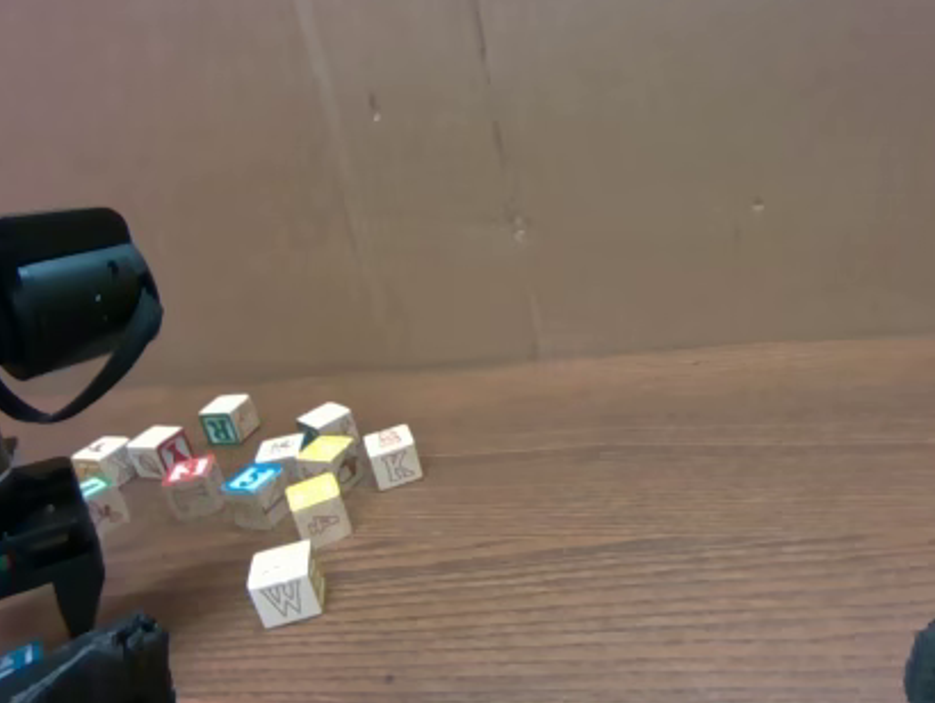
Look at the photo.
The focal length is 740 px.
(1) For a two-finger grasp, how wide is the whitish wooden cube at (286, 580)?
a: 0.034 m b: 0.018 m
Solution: a
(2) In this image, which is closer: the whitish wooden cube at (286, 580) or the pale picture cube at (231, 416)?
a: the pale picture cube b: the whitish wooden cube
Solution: b
